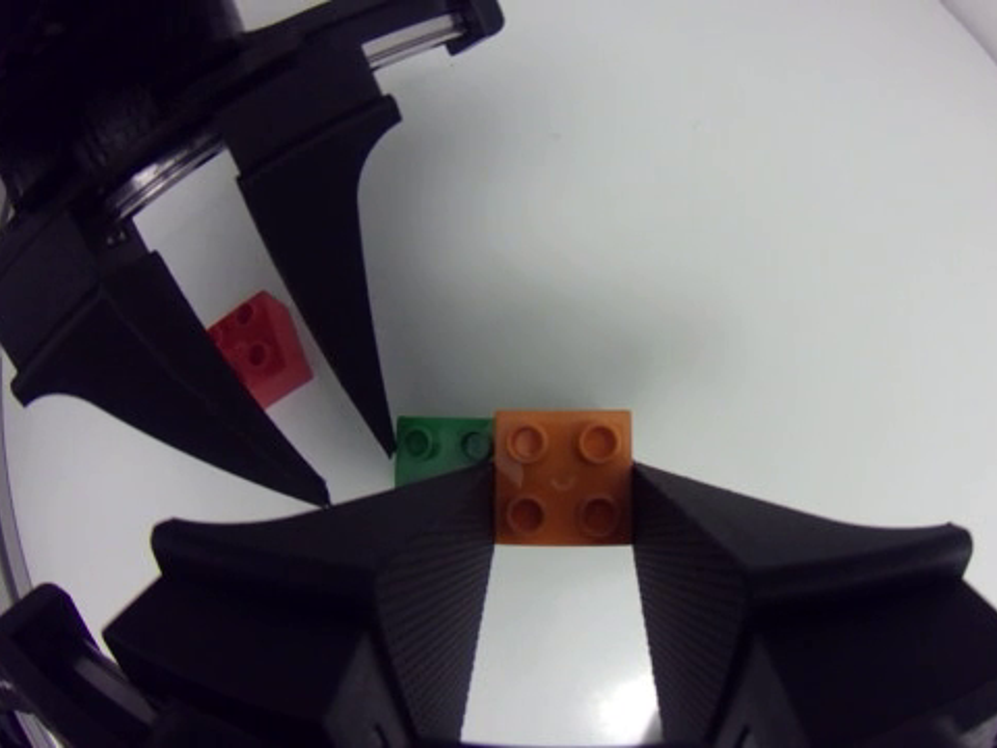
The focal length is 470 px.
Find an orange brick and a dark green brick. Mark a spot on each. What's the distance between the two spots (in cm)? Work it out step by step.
Orange brick: pixel (563, 483), depth: about 10.5 cm
Dark green brick: pixel (445, 441), depth: about 12.5 cm
Offset in the image plane: about 3.3 cm
Depth offset = 12.5 - 10.5 = 2.0 cm
Total distance = sqrt(offset in the image plane^2 + depth offset^2) = sqrt(3.3^2 + 2.0^2) = 3.9 cm
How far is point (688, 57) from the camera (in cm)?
19.6
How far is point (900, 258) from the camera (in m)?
0.175
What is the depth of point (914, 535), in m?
0.044
